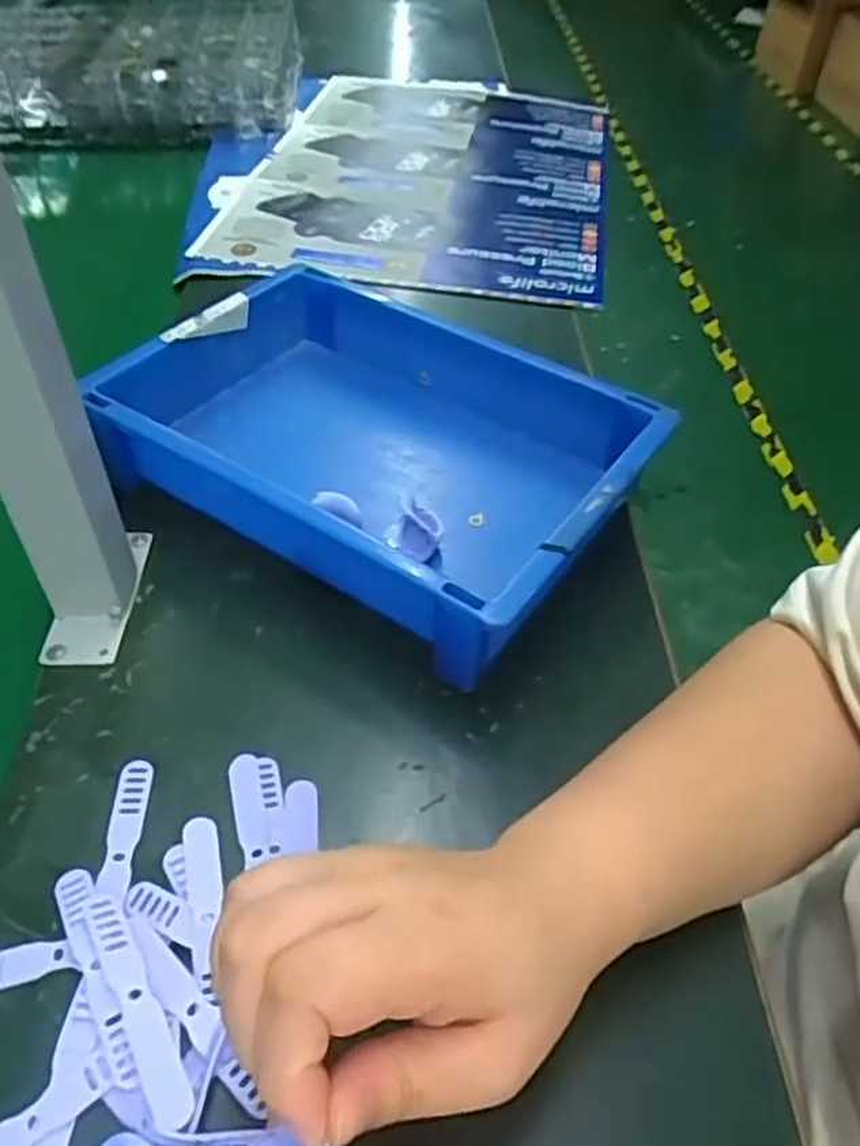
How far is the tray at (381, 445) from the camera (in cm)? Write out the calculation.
Opposite edges: (86, 376), (518, 630)
True span ≈ 30.5 cm
Span in the image = √((518 - 86)² + (630 - 376)²) = 501 px
Focal length ≈ 820 px
Distance from the camera = focal length · true span / span in the image = 820 · 30.5 / 501 = 49.9 cm
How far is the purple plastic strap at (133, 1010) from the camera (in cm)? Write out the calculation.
Opposite edges: (72, 870), (176, 1131)
True span ≈ 10.8 cm
Span in the image = √((176 - 72)² + (1131 - 870)²) = 281 px
Distance from the camera = focal length · true span / span in the image = 820 · 10.8 / 281 = 31.5 cm
